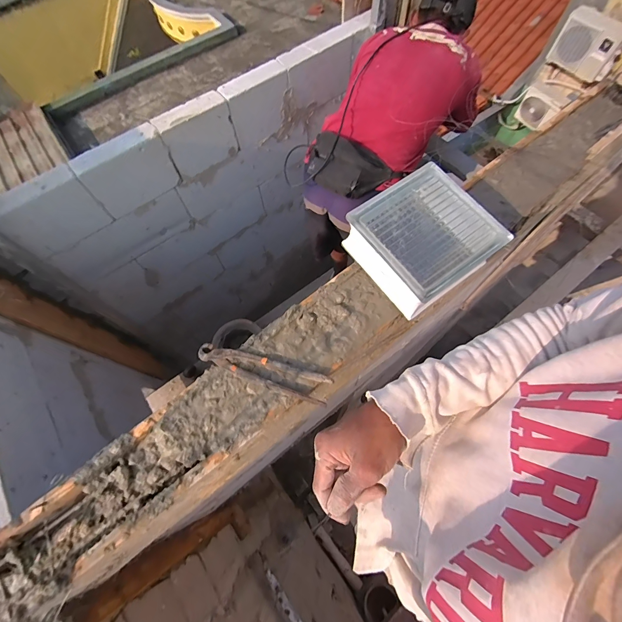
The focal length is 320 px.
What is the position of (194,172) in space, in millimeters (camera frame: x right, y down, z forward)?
(-429, -508, 1172)

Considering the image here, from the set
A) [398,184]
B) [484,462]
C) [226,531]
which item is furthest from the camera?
[226,531]

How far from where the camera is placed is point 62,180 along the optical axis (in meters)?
0.941

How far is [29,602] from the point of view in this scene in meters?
0.420

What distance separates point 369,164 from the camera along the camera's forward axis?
0.876m

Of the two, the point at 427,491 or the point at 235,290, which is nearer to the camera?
the point at 427,491

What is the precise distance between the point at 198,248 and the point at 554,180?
1333mm

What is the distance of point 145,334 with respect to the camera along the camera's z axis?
1.684 metres

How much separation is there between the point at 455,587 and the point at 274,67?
52.90 inches

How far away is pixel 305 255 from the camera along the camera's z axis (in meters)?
2.078

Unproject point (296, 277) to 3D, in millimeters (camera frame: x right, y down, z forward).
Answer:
(-95, -222, 2136)

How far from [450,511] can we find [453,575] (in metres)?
0.091

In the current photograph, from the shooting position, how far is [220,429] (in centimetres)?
50.4

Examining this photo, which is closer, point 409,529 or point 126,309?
point 409,529

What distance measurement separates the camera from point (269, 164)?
1.375 m

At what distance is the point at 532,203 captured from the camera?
0.655 meters

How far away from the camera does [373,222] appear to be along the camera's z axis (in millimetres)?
503

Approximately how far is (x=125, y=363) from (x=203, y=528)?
80.7 cm

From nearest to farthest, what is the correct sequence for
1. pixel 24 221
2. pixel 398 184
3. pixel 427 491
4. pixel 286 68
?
pixel 427 491
pixel 398 184
pixel 24 221
pixel 286 68

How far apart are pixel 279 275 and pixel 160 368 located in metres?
0.888

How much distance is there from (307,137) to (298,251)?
29.67 inches

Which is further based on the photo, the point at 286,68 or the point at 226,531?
the point at 226,531

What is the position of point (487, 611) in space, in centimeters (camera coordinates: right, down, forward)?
(11.5, 19.6, 20.9)
